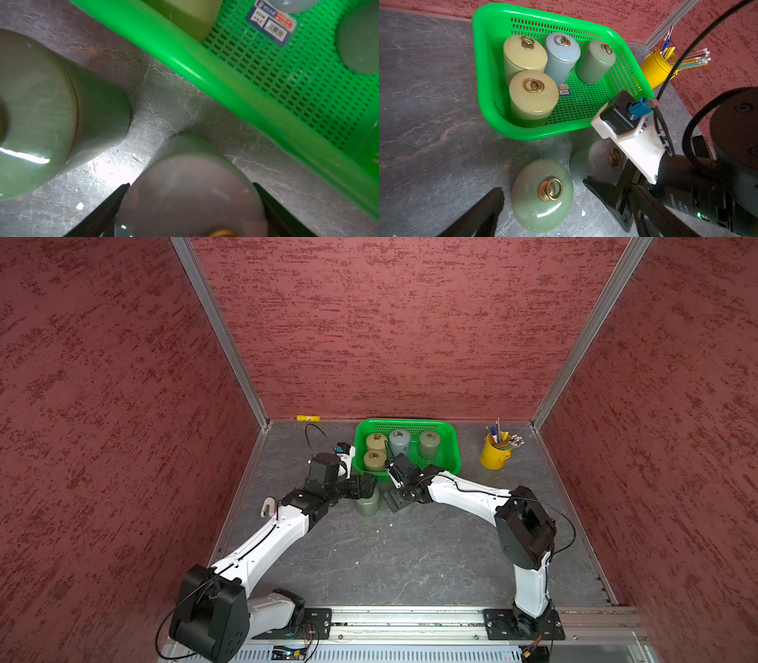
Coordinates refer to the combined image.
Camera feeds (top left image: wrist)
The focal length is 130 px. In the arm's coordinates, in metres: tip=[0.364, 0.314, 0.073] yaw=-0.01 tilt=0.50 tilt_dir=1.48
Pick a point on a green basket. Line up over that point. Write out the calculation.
Green basket: pixel (205, 67)
Spot straight below the gripper: (187, 192)
Offset right in the image: about 0.005 m
Offset up in the image: about 0.066 m
Image right, in the arm's axes = (cos(yaw), sin(yaw)) = (cos(-0.01), sin(-0.01)) = (1.000, -0.010)
Image up, in the arm's axes = (-sin(yaw), cos(yaw)) = (0.010, 1.000)
Move = offset right * image right + offset up * image up = 0.005 * (1.000, -0.010) + 0.066 * (0.010, 1.000) = (0.006, 0.066) m
Target = tip + move = (0.364, 0.314) + (0.006, 0.066) = (0.370, 0.380) m
Distance to move = sqrt(0.006^2 + 0.066^2) = 0.066 m
Lined up to begin with (within 0.02 m)? 0.066 >= 0.02, so no
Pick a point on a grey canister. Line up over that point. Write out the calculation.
Grey canister: pixel (190, 194)
Spot straight below the gripper: (187, 192)
Offset right in the image: about 0.000 m
Offset up in the image: about 0.014 m
Image right, in the arm's axes = (cos(yaw), sin(yaw)) = (cos(-0.01), sin(-0.01)) = (1.000, -0.010)
Image up, in the arm's axes = (-sin(yaw), cos(yaw)) = (0.010, 1.000)
Move = offset right * image right + offset up * image up = 0.000 * (1.000, -0.010) + 0.014 * (0.010, 1.000) = (0.000, 0.014) m
Target = tip + move = (0.364, 0.314) + (0.000, 0.014) = (0.364, 0.328) m
Distance to move = sqrt(0.000^2 + 0.014^2) = 0.014 m
Lined up to begin with (within 0.02 m)? 0.014 < 0.02, so yes
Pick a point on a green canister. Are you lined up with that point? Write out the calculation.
Green canister: pixel (36, 115)
Spot straight below the gripper: (187, 192)
Offset right in the image: about -0.069 m
Offset up in the image: about 0.048 m
Image right, in the arm's axes = (cos(yaw), sin(yaw)) = (cos(-0.01), sin(-0.01)) = (1.000, -0.010)
Image up, in the arm's axes = (-sin(yaw), cos(yaw)) = (0.010, 1.000)
Move = offset right * image right + offset up * image up = -0.069 * (1.000, -0.010) + 0.048 * (0.010, 1.000) = (-0.069, 0.049) m
Target = tip + move = (0.364, 0.314) + (-0.069, 0.049) = (0.295, 0.363) m
Distance to move = sqrt((-0.069)^2 + 0.049^2) = 0.085 m
Lined up (within 0.02 m)? 0.085 >= 0.02, so no
